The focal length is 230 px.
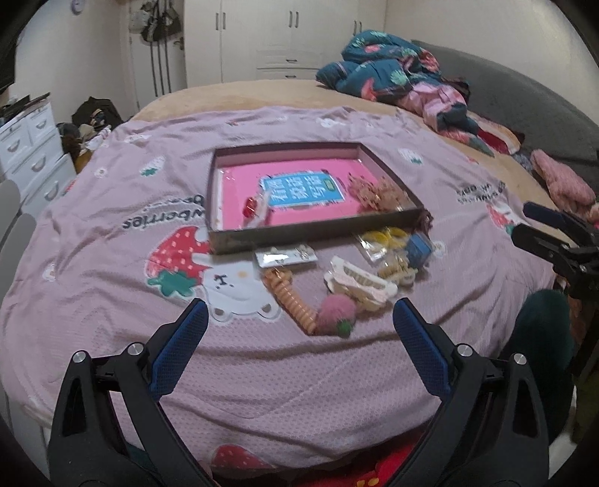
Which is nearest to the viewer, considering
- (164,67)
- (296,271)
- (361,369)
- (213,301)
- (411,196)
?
(361,369)

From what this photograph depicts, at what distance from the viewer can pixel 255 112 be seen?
2.046 feet

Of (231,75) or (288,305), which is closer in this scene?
(288,305)

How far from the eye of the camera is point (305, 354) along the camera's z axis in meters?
0.188

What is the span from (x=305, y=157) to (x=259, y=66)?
242.3 centimetres

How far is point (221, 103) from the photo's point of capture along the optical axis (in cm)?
82.1

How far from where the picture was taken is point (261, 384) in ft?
0.541

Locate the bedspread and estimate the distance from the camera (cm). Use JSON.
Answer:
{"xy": [112, 292], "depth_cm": 19.9}

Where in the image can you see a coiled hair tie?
(288, 299)

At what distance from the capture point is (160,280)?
0.221m

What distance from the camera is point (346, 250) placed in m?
0.280

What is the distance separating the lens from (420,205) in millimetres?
317

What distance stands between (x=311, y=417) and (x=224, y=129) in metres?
0.591

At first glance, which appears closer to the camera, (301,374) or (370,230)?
(301,374)

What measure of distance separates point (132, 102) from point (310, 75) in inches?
96.53

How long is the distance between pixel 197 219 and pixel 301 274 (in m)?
0.169

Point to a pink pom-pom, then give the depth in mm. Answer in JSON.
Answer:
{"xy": [336, 312], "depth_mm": 192}

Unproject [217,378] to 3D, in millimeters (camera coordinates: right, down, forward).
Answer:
(-70, 119, 163)

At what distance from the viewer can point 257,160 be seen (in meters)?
0.424

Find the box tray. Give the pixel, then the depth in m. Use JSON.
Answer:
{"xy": [310, 230], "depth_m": 0.273}

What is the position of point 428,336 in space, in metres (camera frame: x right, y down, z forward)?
(0.052, 0.039, 0.076)
